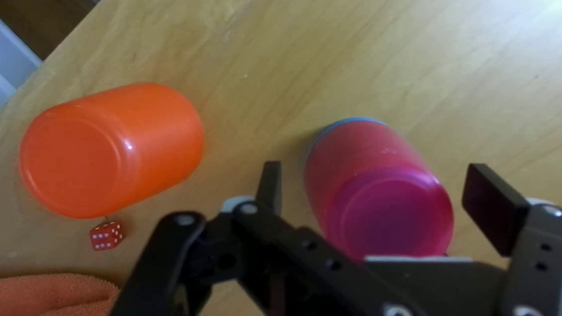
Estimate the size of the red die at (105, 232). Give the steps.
True span ≈ 1.9 cm
Edges: (103, 222), (109, 249)
Apparent span = √((109 − 103)² + (249 − 222)²) = 28 px
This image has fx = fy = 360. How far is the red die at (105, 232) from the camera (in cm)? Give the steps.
Distance = focal length × true span / apparent span = 360 × 1.9 / 28 = 24.4 cm
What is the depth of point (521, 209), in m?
0.122
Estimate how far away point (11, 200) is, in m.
0.261
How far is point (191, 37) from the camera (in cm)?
24.4
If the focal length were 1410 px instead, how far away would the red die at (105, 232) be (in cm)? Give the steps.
Distance = focal length × true span / apparent span = 1410 × 1.9 / 28 = 95.7 cm
